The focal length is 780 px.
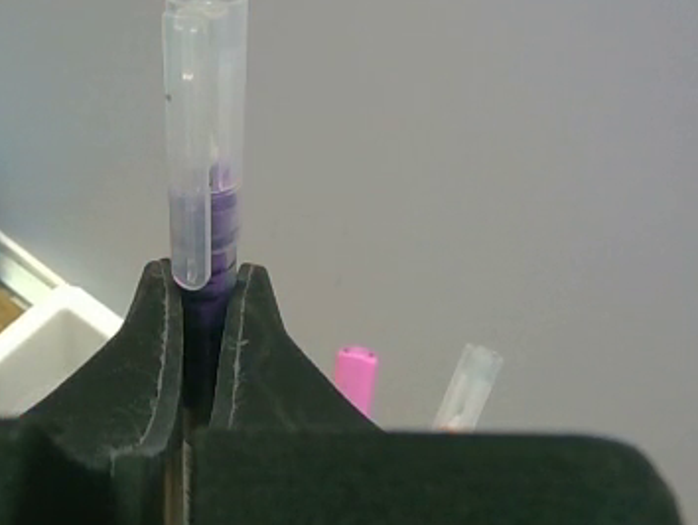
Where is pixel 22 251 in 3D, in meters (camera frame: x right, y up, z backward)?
(-0.259, 0.007, -0.590)

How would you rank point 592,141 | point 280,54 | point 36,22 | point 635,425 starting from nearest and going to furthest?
point 592,141
point 280,54
point 635,425
point 36,22

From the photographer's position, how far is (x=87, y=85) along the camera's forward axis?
0.447 metres

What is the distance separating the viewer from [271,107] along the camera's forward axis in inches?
15.40

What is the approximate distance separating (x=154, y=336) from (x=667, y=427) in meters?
0.344

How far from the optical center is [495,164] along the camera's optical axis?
0.351 meters

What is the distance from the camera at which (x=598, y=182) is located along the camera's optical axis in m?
0.334

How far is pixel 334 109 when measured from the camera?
0.373m

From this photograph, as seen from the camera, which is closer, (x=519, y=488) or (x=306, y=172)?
(x=519, y=488)

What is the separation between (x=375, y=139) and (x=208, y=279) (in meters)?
0.261

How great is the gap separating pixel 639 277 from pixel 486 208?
7.0 cm

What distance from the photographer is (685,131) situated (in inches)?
11.99

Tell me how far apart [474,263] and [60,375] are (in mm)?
205

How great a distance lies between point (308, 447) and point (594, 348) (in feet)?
1.219

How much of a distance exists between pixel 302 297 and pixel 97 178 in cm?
16.0

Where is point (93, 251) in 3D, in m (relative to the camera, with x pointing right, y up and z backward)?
(-0.185, 0.007, -0.548)

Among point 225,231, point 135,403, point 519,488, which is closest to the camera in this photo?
point 519,488

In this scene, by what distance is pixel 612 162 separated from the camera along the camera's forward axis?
32.5 centimetres

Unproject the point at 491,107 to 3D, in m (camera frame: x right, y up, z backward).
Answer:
(0.060, 0.066, -0.334)

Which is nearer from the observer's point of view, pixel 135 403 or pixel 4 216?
pixel 135 403

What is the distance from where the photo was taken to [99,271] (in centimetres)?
55.7

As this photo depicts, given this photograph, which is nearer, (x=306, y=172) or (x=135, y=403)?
(x=135, y=403)

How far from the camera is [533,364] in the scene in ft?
1.347
